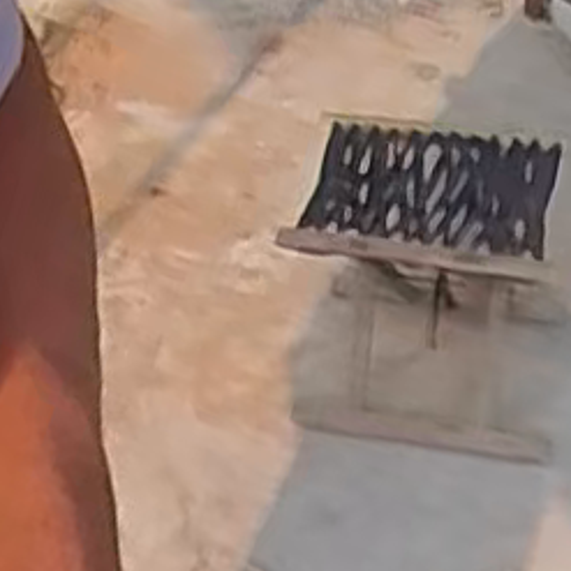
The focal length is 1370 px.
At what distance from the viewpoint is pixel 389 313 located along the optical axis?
1.784 meters

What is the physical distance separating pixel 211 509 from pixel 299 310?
328 millimetres

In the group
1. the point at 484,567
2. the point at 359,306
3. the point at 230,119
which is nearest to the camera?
the point at 484,567

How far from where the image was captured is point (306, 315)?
1818mm

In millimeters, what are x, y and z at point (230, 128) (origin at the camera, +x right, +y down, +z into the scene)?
(-87, -246, 2126)

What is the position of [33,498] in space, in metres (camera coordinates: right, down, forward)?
(-0.067, 0.056, 0.367)

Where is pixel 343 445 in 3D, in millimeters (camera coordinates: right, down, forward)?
(68, 188, 1661)

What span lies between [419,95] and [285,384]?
73.5 centimetres

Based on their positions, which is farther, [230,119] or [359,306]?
[230,119]

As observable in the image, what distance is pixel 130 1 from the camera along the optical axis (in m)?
2.430

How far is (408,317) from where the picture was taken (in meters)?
1.771

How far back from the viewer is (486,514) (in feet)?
5.219

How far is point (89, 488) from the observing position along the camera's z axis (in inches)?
14.74

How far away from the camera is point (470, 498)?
161.0 centimetres

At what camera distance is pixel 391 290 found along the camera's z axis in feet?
5.899

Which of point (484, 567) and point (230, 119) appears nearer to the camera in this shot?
point (484, 567)

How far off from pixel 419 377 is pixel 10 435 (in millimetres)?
1353

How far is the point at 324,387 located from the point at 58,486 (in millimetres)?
1360

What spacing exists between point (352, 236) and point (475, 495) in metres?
0.346

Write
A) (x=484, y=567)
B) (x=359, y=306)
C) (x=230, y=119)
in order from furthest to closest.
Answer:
(x=230, y=119) > (x=359, y=306) > (x=484, y=567)

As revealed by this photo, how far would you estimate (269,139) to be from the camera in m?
2.074
